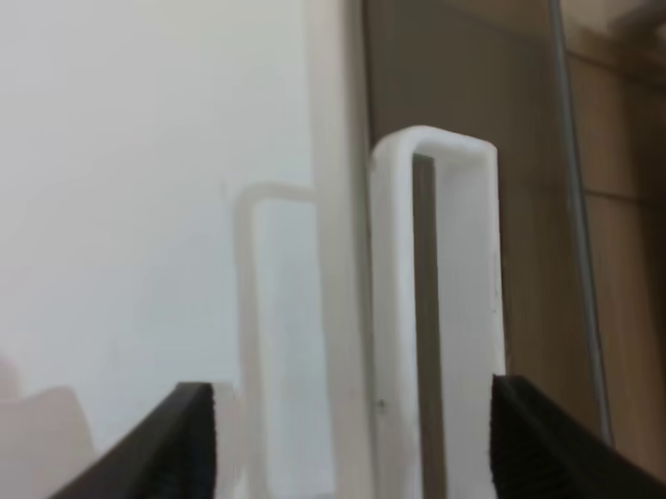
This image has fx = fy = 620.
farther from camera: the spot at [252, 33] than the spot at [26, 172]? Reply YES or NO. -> YES
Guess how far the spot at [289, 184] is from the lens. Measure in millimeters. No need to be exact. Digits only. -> 206
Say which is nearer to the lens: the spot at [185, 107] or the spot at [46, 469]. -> spot at [46, 469]
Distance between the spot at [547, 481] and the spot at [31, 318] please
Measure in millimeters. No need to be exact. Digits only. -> 123
